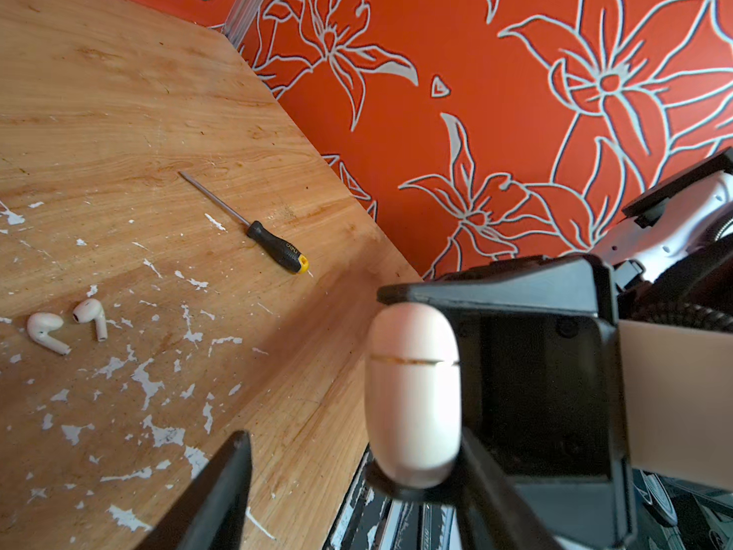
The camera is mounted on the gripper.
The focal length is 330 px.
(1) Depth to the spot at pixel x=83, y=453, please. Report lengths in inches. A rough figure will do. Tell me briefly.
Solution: Measured from the camera, the spot at pixel x=83, y=453 is 8 inches away.
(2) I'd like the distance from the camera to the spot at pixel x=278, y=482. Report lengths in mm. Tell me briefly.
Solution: The z-distance from the camera to the spot at pixel x=278, y=482 is 286 millimeters.
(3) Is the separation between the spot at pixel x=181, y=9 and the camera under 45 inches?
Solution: yes
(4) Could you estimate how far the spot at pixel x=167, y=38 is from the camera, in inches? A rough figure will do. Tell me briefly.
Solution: The camera is separated from the spot at pixel x=167, y=38 by 21 inches.
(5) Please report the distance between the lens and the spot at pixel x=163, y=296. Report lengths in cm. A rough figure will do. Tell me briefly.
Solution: The z-distance from the camera to the spot at pixel x=163, y=296 is 30 centimeters.
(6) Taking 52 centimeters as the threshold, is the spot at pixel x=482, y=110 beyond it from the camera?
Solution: yes
